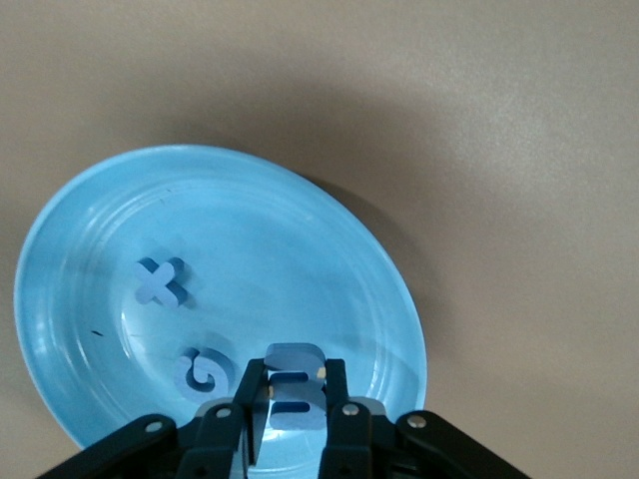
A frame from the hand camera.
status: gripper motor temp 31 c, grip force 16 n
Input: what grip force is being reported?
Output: the grip force is 16 n.
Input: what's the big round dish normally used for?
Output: serving or holding food
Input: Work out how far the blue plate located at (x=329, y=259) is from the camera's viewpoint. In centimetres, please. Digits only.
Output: 17.0
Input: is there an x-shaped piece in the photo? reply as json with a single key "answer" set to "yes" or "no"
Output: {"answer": "yes"}
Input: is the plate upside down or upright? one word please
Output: upright
